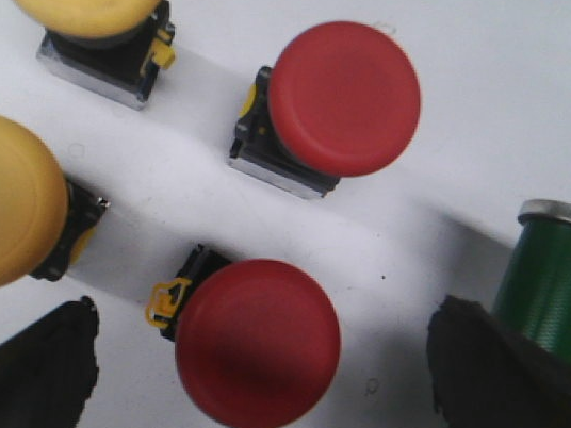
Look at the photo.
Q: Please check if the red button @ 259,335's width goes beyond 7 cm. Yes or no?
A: no
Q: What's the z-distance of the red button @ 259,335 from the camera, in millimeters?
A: 118 mm
